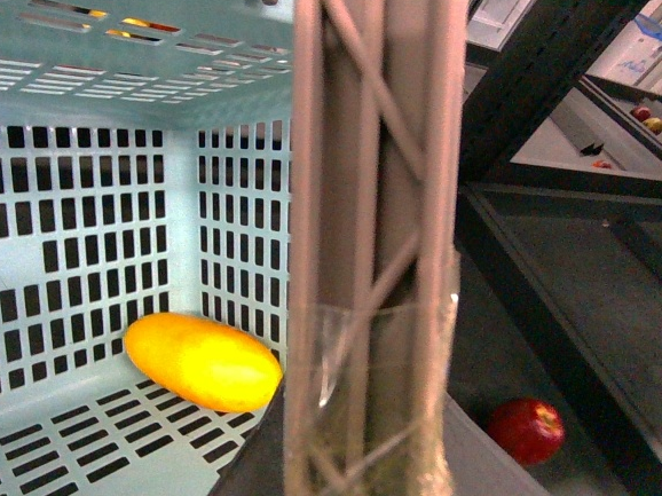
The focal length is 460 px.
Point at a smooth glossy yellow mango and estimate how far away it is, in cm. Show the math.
Pixel: (202, 359)
Opposite edges: (184, 398), (217, 324)
Apparent span = √((217 - 184)² + (398 - 324)²) = 81 px
Physical span ≈ 5.6 cm
Depth = focal length · physical span / apparent span = 460 · 5.6 / 81 = 31.8 cm
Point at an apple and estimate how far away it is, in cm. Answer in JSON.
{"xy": [526, 426], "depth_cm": 53.2}
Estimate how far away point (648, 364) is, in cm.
77.9
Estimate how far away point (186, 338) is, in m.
0.33
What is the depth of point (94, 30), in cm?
16.9
